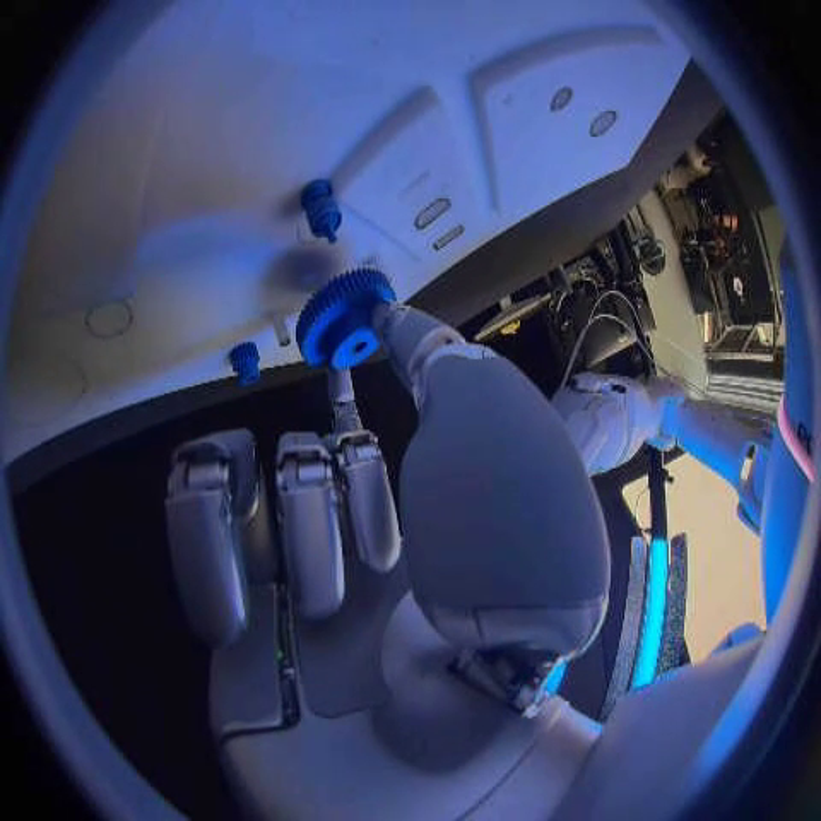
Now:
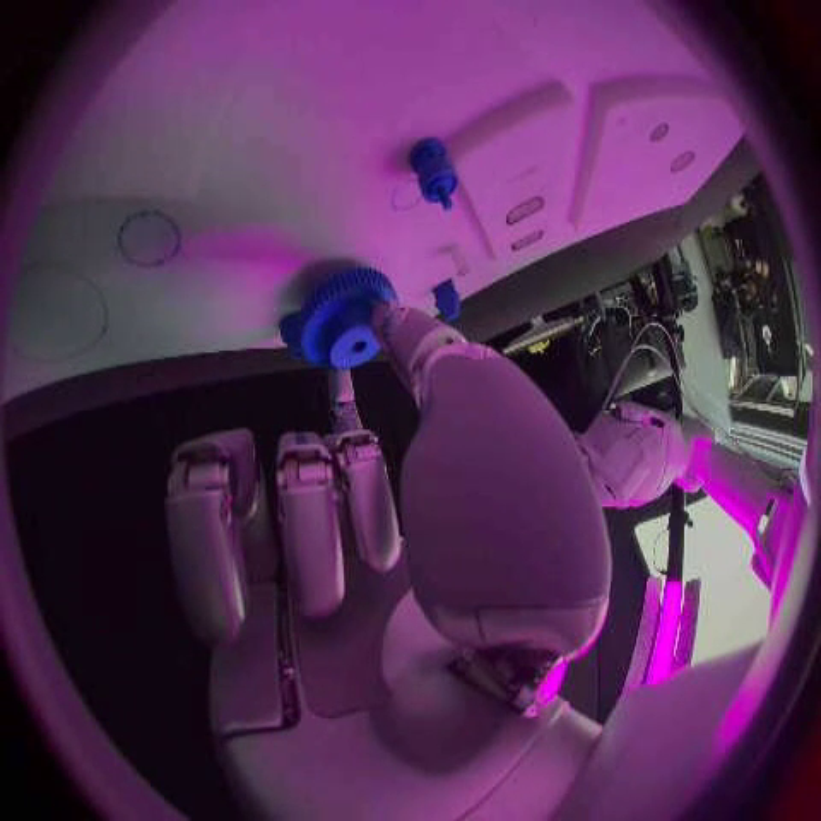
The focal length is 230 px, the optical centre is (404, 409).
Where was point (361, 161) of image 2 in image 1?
[259, 219]
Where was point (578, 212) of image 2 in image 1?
[497, 200]
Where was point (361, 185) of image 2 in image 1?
[266, 236]
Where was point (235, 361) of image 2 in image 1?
[199, 393]
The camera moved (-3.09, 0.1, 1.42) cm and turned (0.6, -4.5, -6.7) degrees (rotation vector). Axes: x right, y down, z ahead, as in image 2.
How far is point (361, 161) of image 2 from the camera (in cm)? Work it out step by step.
Same point in image 1: (259, 219)
Lens distortion: too large to triangulate
Estimated depth ~ 6.1 cm
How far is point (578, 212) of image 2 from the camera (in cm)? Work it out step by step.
Same point in image 1: (497, 200)
Lens distortion: too large to triangulate
Estimated depth ~ 10.6 cm
